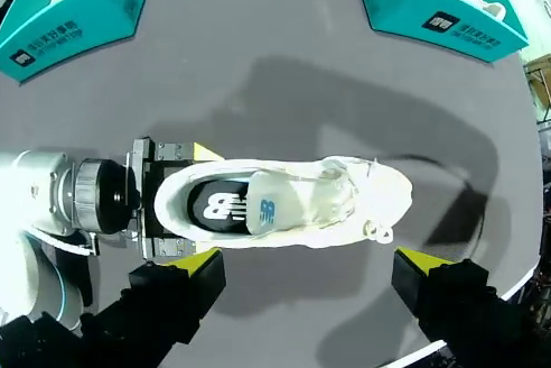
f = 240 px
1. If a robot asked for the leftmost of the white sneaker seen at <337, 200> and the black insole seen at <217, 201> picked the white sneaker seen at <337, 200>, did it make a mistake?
Yes.
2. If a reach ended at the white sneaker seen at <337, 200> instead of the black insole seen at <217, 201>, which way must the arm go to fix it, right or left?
Left.
